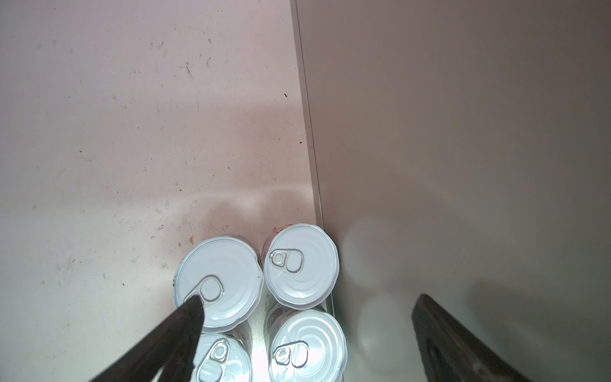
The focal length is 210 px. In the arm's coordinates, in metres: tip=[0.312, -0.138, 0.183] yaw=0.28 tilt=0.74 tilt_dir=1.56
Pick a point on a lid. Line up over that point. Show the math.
Lid: pixel (219, 273)
Spot straight below the gripper: (274, 274)
Gap right in the picture ~ -0.048 m
Gap up in the picture ~ 0.002 m
Picture right, in the arm's axes = (cos(yaw), sin(yaw)) = (cos(0.28), sin(0.28)) = (0.961, 0.276)
Picture up, in the arm's axes = (-sin(yaw), cos(yaw)) = (-0.276, 0.961)
Move = gap right * picture right + gap up * picture up = -0.048 * (0.961, 0.276) + 0.002 * (-0.276, 0.961) = (-0.047, -0.011) m
Target = tip + move = (0.312, -0.138) + (-0.047, -0.011) = (0.265, -0.149) m
Length of the move = sqrt((-0.047)**2 + (-0.011)**2) = 0.048 m
Lined up before the move (within 0.02 m)? 0.048 >= 0.02, so no
